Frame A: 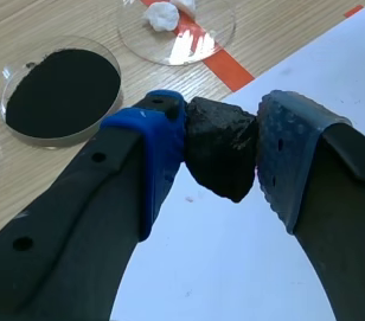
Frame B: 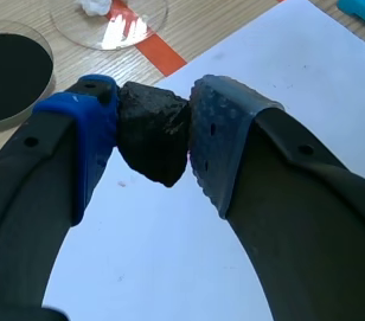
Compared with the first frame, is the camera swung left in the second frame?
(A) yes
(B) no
B
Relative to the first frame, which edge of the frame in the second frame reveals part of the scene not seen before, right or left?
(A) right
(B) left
A
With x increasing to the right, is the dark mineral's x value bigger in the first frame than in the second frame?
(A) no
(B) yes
B
